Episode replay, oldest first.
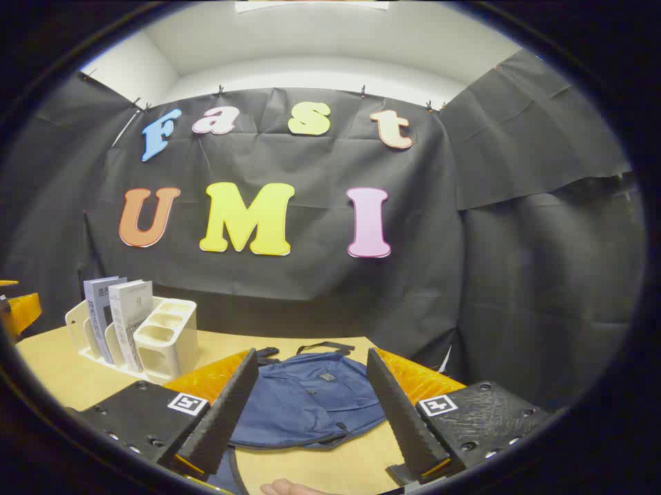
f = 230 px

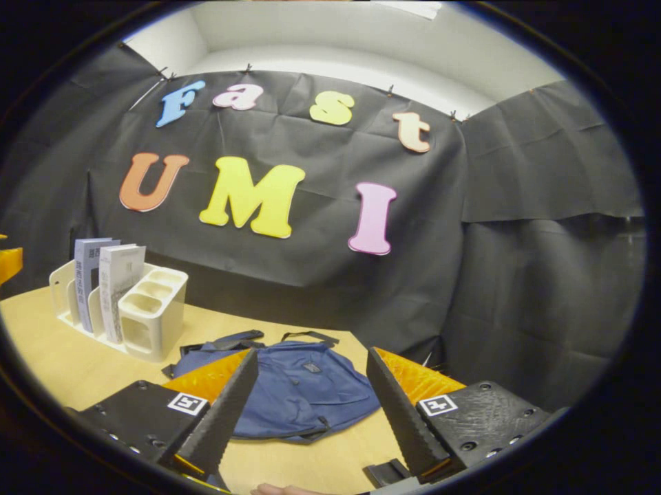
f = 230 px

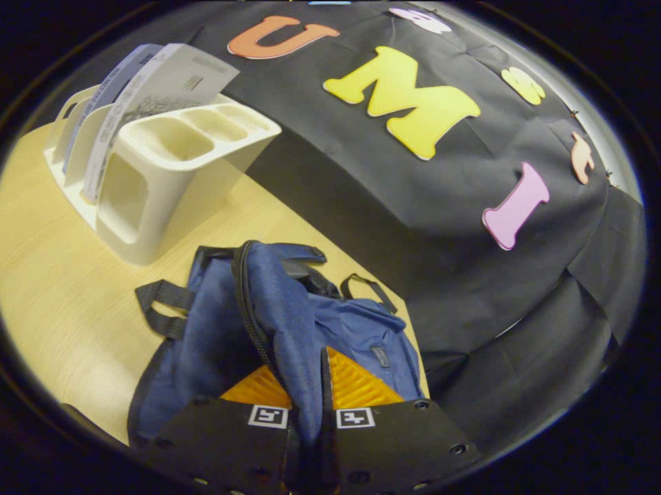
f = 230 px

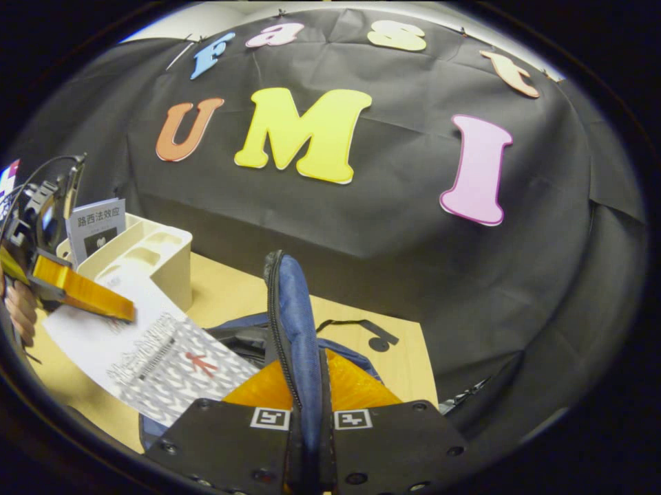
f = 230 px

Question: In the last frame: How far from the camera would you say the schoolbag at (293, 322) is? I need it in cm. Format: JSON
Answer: {"result_cm": 11.9}

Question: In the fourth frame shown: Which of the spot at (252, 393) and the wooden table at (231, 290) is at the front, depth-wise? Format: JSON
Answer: {"result": "spot at (252, 393)"}

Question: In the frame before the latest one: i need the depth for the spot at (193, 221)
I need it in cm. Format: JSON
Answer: {"result_cm": 24.6}

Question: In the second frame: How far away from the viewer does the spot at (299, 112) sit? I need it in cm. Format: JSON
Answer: {"result_cm": 81.6}

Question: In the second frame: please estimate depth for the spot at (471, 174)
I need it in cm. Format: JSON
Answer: {"result_cm": 80.3}

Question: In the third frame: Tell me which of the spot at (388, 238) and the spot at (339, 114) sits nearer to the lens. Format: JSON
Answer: {"result": "spot at (339, 114)"}

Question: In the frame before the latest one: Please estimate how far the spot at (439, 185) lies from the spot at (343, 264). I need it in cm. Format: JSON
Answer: {"result_cm": 34.9}

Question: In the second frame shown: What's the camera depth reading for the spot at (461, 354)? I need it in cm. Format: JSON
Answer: {"result_cm": 64.8}

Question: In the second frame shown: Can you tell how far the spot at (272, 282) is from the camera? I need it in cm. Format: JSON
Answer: {"result_cm": 75.0}

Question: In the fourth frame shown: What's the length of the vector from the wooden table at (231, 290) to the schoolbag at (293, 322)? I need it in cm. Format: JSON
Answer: {"result_cm": 51.2}

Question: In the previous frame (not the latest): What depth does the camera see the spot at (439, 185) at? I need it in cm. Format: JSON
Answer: {"result_cm": 52.6}

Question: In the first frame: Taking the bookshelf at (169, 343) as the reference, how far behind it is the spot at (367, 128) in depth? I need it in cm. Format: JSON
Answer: {"result_cm": 56.0}

